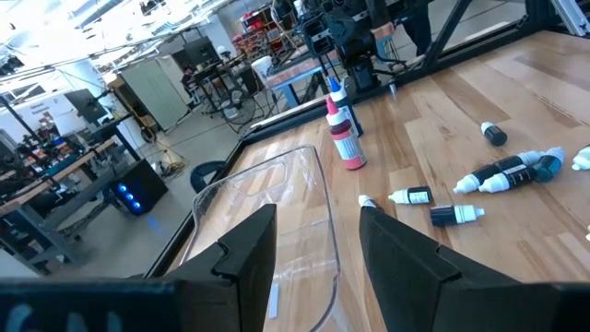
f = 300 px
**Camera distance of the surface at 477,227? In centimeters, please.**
about 29.3 centimeters

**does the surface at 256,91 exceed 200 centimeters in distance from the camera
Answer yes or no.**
yes

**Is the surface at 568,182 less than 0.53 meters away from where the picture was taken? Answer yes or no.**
yes

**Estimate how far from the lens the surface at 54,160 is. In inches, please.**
about 124.8 inches

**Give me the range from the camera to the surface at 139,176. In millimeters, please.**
about 3564 millimeters

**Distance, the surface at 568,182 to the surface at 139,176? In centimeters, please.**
about 392.0 centimeters

